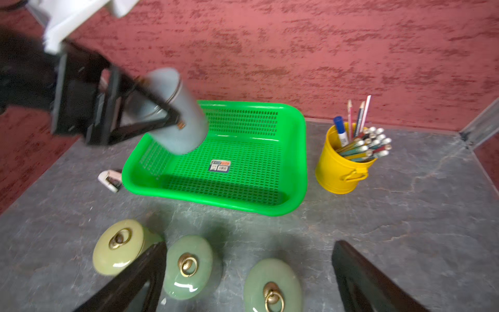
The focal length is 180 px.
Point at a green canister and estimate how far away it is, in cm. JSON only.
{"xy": [273, 289], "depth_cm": 22.7}
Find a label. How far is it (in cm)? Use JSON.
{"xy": [219, 166], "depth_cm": 46.3}
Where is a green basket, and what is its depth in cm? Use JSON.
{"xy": [255, 137], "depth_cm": 50.2}
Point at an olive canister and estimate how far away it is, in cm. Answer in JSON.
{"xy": [127, 238], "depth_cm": 28.4}
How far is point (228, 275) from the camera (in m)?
0.323
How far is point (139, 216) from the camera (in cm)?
40.6
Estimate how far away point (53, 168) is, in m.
0.520
